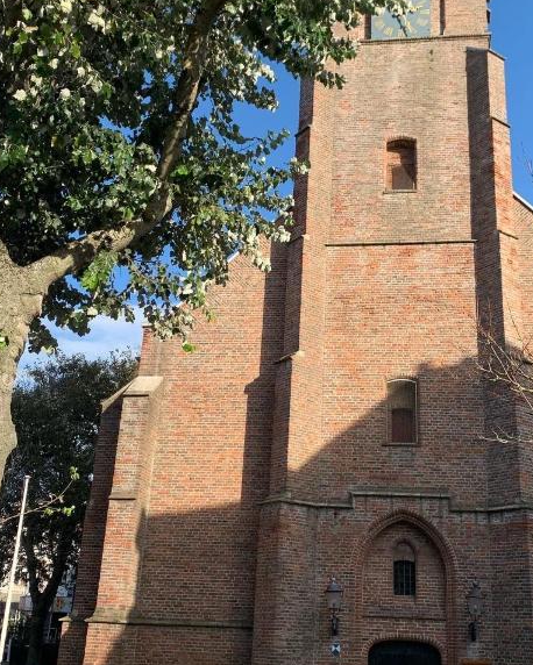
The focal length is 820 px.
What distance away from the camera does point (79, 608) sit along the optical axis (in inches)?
664

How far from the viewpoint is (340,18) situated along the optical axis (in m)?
10.2

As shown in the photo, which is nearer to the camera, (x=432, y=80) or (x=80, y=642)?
(x=80, y=642)

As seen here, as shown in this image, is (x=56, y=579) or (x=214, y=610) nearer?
(x=214, y=610)

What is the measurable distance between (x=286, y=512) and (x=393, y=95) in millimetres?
10561

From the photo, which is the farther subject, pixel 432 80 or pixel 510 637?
pixel 432 80

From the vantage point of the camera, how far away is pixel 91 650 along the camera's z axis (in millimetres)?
15538

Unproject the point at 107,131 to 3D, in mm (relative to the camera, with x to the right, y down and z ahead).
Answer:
(-1907, -2414, 9792)

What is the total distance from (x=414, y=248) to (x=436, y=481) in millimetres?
5282

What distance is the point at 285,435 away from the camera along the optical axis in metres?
16.5

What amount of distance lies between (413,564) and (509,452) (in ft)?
9.54

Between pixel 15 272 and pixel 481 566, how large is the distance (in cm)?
1053

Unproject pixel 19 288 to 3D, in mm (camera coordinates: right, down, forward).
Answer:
(-2829, -503, 9418)

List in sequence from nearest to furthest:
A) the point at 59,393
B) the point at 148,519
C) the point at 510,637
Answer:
the point at 510,637, the point at 148,519, the point at 59,393

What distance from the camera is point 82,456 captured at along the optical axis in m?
28.1

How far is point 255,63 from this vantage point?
11.1 metres

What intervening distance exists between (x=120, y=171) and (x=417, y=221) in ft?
34.1

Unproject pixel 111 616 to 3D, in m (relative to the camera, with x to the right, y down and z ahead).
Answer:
(-2.95, 5.41, 15.80)

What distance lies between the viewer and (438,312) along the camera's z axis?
17676 mm

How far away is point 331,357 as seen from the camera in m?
17.8

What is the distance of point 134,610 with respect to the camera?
53.7ft

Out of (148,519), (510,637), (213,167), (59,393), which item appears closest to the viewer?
(213,167)

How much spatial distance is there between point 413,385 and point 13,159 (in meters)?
10.6
